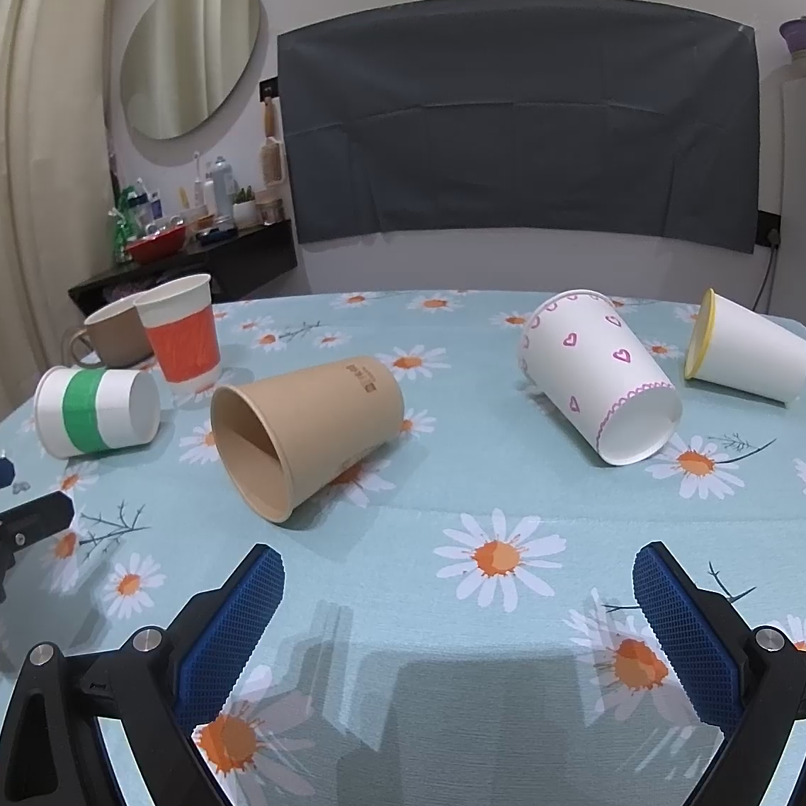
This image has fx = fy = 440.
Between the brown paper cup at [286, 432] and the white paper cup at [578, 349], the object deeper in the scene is the white paper cup.
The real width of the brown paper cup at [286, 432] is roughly 57 mm.
